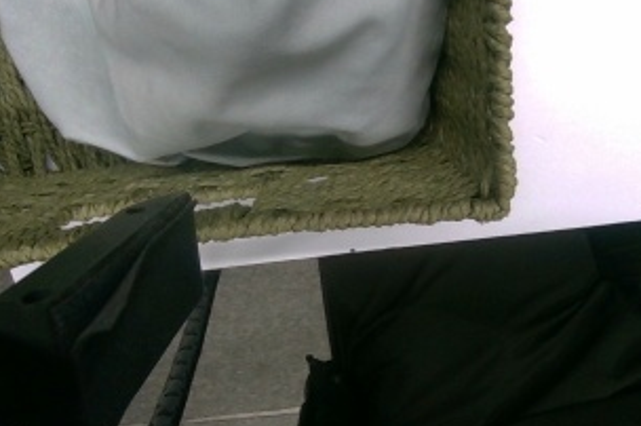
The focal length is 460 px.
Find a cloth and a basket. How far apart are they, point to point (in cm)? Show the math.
Cloth: at (224, 47), depth ≈ 11.9 cm
Basket: at (22, 182), depth ≈ 22.9 cm
Offset in the image plane ≈ 14.4 cm
Depth offset = 22.9 - 11.9 = 11.0 cm
Straight-line distance = √(offset in the image plane² + depth offset²) = √(14.4² + 11.0²) = 18.1 cm
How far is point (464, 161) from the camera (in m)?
0.183
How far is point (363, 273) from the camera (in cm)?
33.7
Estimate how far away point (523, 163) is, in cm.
27.0
